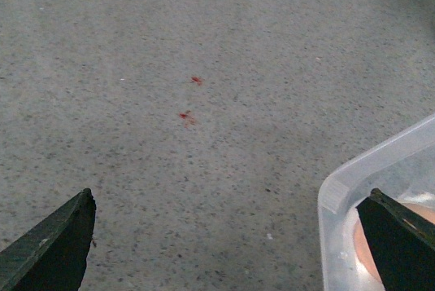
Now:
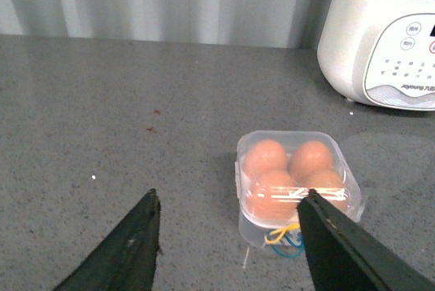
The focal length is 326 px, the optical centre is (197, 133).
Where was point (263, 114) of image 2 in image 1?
[364, 96]
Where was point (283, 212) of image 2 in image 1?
out of view
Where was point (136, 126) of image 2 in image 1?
[162, 108]
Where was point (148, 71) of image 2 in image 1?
[183, 1]
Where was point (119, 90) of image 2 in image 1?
[140, 33]
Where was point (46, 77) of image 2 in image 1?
[34, 3]
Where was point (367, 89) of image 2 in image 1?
out of view
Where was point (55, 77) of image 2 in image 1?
[47, 4]
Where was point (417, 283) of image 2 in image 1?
on the gripper
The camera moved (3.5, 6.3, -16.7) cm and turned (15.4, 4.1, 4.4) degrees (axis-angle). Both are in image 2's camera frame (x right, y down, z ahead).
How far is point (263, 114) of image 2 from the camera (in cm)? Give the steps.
Match in image 1: (364, 96)
Lens distortion: small
Without the rotation = (364, 96) rotated by (-15.4, -4.1, -4.4) degrees = (336, 172)
Shift in x = 336 − 263 = 73 px
Pixels from centre = 336 − 197 = 139 px
Depth = (focal length × move right − pixels from centre × move ahead) / shift = (326 × 3.5 − 139 × (-16.7)) / 73 = (1141 − (-2321.3)) / 73 = 3462.3 / 73 = 47.4 cm
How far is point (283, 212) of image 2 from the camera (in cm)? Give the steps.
Match in image 1: out of view, so can't triangulate
Depth ≈ 25.7 cm
